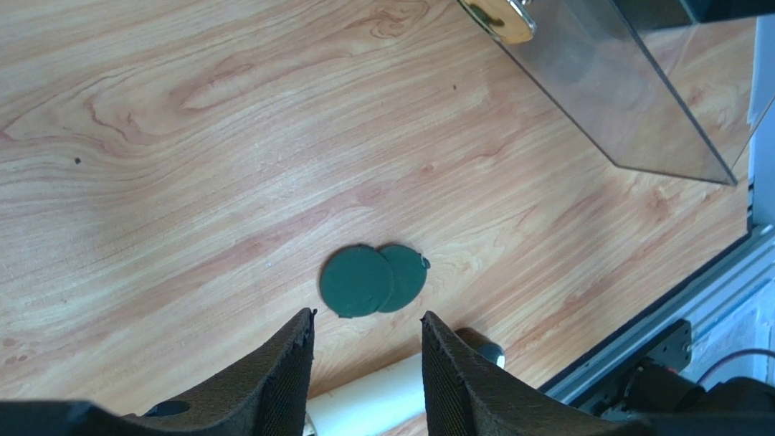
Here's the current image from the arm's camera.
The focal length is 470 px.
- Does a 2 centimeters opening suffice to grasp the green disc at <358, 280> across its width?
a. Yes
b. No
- b.
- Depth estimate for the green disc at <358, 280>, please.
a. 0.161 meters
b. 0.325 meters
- b.
